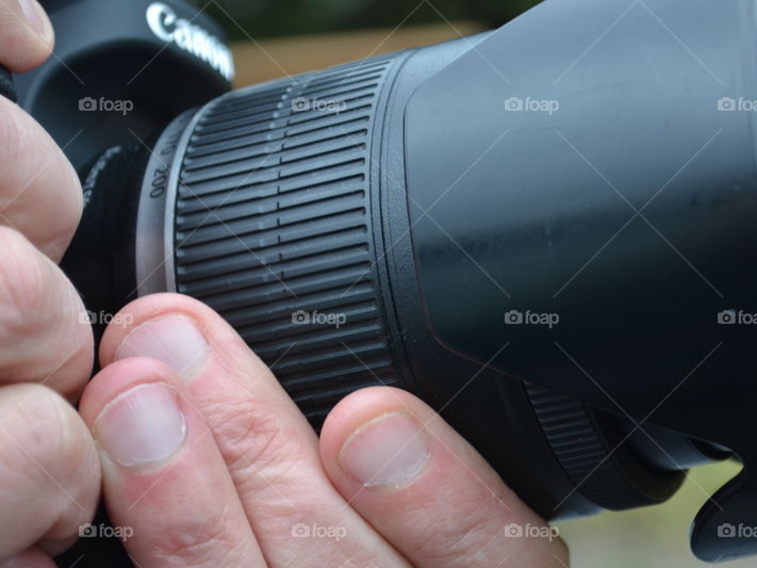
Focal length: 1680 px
> What distance separates the ribbed rubber grip ring at (292, 228) from the camera? Reply in plain English.
The z-distance from the camera to the ribbed rubber grip ring at (292, 228) is 30.4 cm.
